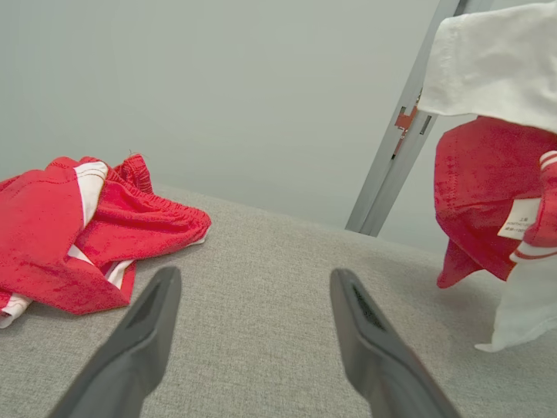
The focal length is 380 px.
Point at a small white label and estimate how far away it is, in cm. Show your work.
Location: (516, 219)
Opposite edges: (510, 239), (531, 198)
Size in pixels = √((531 − 510)² + (239 − 198)²) = 46 px
Real size ≈ 3.0 cm
Distance from the camera = focal length × real size / size in pixels = 380 × 3.0 / 46 = 24.8 cm
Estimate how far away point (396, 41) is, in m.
0.61
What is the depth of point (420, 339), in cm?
30.4
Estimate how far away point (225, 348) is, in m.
0.25
